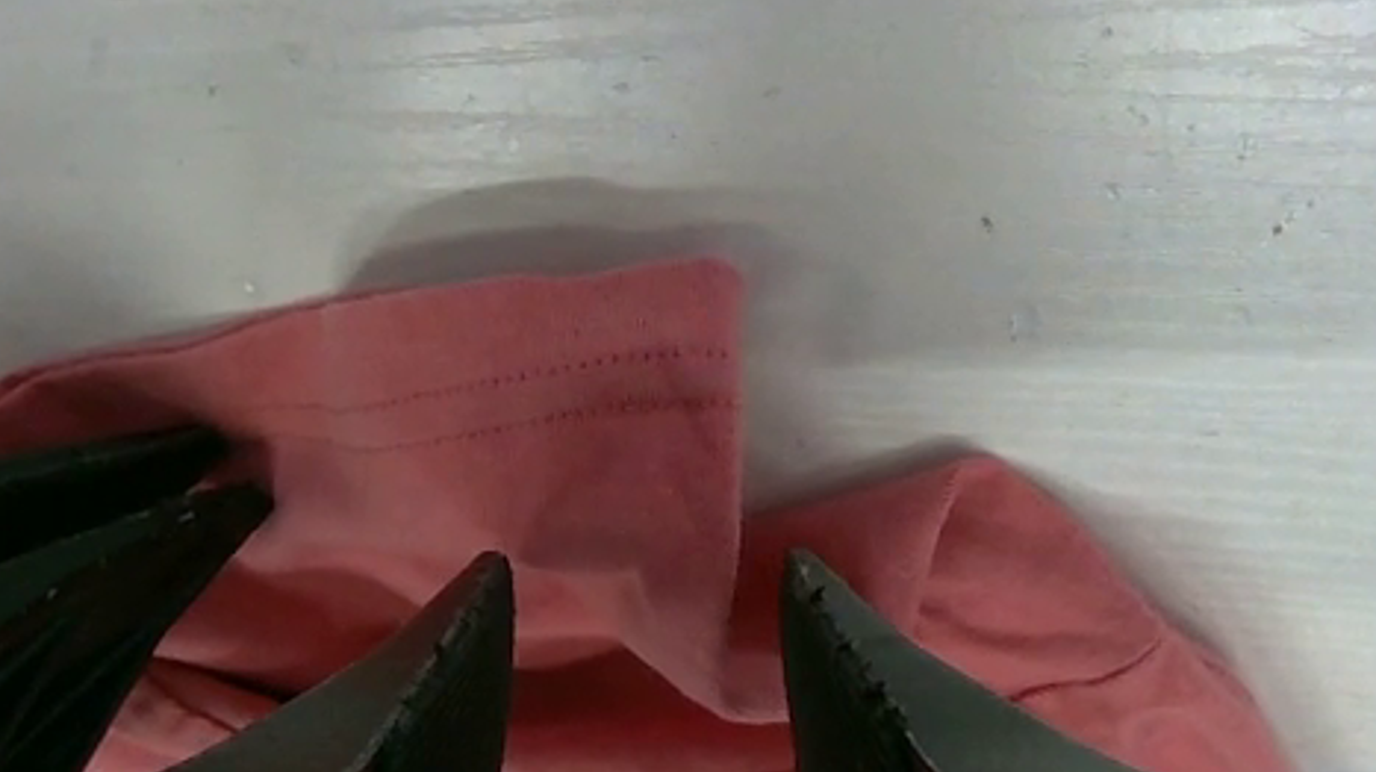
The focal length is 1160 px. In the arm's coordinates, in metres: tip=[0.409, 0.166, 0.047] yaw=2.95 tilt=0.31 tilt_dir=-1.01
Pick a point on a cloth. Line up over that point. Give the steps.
Cloth: pixel (549, 425)
Where the gripper would land: (674, 469)
Offset right in the image ≈ -0.018 m
Offset up in the image ≈ 0.003 m
Image right, in the arm's axes = (cos(yaw), sin(yaw)) = (cos(2.95), sin(2.95)) = (-0.982, 0.190)
Image up, in the arm's axes = (-sin(yaw), cos(yaw)) = (-0.190, -0.982)
Move = offset right * image right + offset up * image up = -0.018 * (-0.982, 0.190) + 0.003 * (-0.190, -0.982) = (0.017, -0.006) m
Goal = tip + move = (0.409, 0.166) + (0.017, -0.006) = (0.426, 0.160) m
Distance to move = sqrt(0.017^2 + (-0.006)^2) = 0.018 m
Lined up before moving (within 0.02 m)? 0.018 < 0.02, so yes
